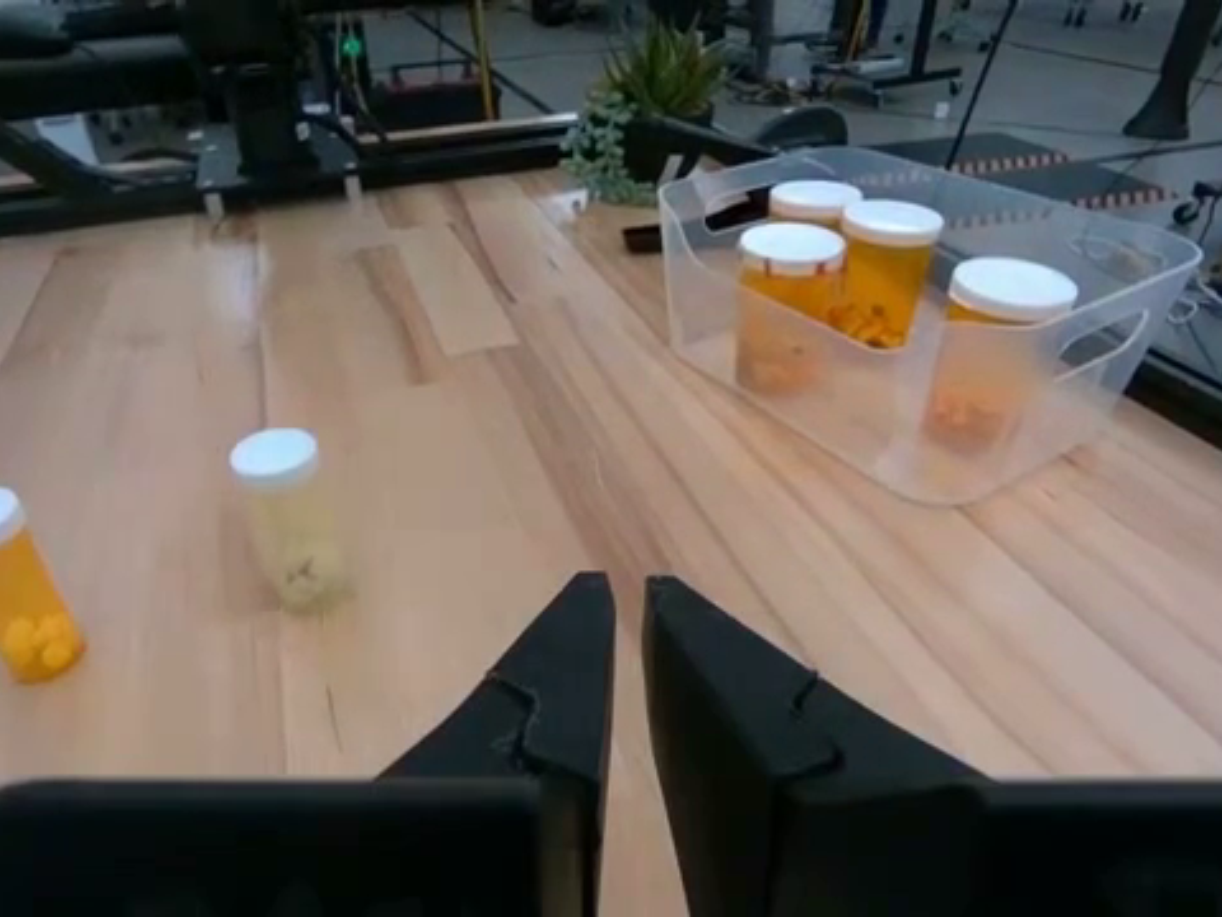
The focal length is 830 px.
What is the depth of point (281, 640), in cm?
28.3
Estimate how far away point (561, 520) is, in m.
0.332
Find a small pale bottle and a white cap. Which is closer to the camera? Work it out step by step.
Small pale bottle: at (276, 454), depth ≈ 26.5 cm
White cap: at (1017, 291), depth ≈ 32.3 cm
Depths: 26.5 < 32.3
Answer: small pale bottle
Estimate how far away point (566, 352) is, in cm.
44.8
